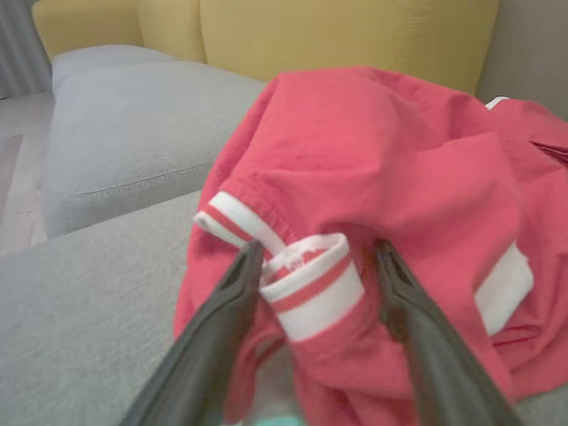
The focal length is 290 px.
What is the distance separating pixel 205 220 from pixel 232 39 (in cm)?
119.8

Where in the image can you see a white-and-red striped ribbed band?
(313,284)

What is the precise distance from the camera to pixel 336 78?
14.1 centimetres

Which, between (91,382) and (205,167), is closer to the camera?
(91,382)

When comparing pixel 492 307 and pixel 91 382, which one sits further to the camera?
pixel 91 382

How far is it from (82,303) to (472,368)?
0.630ft

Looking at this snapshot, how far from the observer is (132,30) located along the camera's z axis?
220.4 cm

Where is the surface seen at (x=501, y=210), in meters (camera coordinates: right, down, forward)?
(0.084, -0.001, 0.103)

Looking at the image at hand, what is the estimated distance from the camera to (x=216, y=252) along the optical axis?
0.11 metres

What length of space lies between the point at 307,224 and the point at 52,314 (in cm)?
16.1

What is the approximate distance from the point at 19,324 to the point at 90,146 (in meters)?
0.38

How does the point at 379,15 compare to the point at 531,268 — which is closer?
the point at 531,268

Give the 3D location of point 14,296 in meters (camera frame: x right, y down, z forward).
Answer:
(-0.163, 0.050, 0.184)

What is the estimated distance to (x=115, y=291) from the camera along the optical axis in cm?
17.6

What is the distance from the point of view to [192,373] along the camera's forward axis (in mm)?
63

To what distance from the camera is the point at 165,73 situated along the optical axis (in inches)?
36.77

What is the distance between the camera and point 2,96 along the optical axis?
2.64 m

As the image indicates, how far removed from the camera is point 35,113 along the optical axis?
2096 mm
